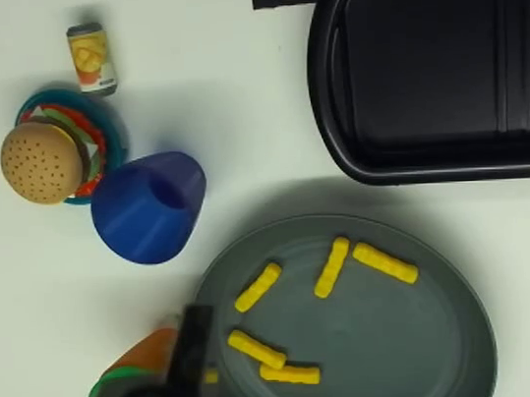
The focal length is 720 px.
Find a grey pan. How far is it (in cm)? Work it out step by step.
Position in the image: (397, 339)
Endpoints: (219, 370), (488, 321)
Size in the image = √((488 - 219)² + (370 - 321)²) = 273 px
Physical size ≈ 23.3 cm
Distance from the camera = focal length · physical size / size in the image = 720 · 23.3 / 273 = 61.5 cm
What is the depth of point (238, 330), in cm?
62.3
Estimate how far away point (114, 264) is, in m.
0.64
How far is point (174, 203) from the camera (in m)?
0.52
